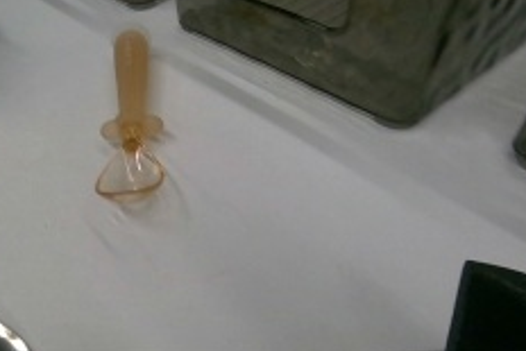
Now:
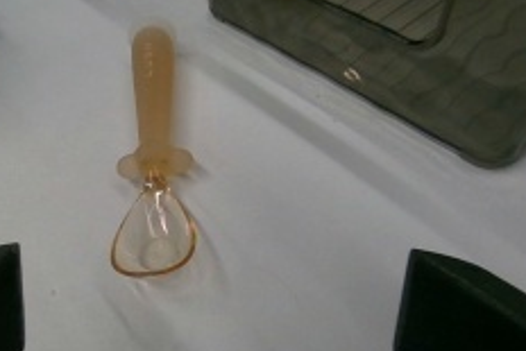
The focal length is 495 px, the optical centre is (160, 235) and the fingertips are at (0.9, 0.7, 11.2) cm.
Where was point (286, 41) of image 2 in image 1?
[240, 42]
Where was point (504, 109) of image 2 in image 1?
[400, 78]
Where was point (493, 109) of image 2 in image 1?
[393, 82]
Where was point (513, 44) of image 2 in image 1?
[398, 26]
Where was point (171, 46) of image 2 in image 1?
[146, 45]
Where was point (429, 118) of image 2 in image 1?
[348, 91]
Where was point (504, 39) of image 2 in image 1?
[394, 26]
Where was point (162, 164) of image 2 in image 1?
[137, 127]
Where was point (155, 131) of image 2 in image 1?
[132, 102]
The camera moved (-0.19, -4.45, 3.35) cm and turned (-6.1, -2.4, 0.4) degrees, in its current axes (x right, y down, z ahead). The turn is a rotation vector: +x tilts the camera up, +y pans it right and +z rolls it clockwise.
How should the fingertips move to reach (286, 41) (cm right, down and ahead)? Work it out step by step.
Same point in image 1: (240, 42)
Lens distortion: small
With the camera's turn undone = (240, 42) rotated by (6.1, 2.4, -0.4) degrees = (264, -24)
Disparity in y = -24 - 41 = -65 px
Pixels from centre = -24 - 235 = -259 px
Depth = (focal length * move down - pixels from centre * move ahead) / disparity = (495 * (-4.45) - (-259) * 3.35) / (-65) = (-2202.75 - (-867.65)) / (-65) = -1335.1 / (-65) = 20.5 cm
Right of the camera = (x - centre x) * depth / focal length = (286 - 160) * 20.5 / 495 = 5.2 cm
Down from the camera = (y - centre y) * depth / focal length = (41 - 235) * 20.5 / 495 = -8.0 cm
Offset = (right, down, depth) - fingertips = (5.2, -8.0, 20.5) - (0.9, 0.7, 11.2) = (4.3, -8.7, 9.3) cm
Is that point where the fingertips would close? no
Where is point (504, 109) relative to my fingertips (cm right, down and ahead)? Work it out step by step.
Same point in image 1: (400, 78)
Lens distortion: small
With the camera's turn undone = (400, 78) rotated by (6.1, 2.4, -0.4) degrees = (436, 12)
Disparity in y = 12 - 109 = -97 px
Pixels from centre = 12 - 235 = -223 px
Depth = (focal length * move down - pixels from centre * move ahead) / disparity = (495 * (-4.45) - (-223) * 3.35) / (-97) = (-2202.75 - (-747.05)) / (-97) = -1455.7 / (-97) = 15.0 cm
Right of the camera = (x - centre x) * depth / focal length = (504 - 160) * 15.0 / 495 = 10.4 cm
Down from the camera = (y - centre y) * depth / focal length = (109 - 235) * 15.0 / 495 = -3.8 cm
Offset = (right, down, depth) - fingertips = (10.4, -3.8, 15.0) - (0.9, 0.7, 11.2) = (9.5, -4.5, 3.8) cm
Is that point where the fingertips would close? no
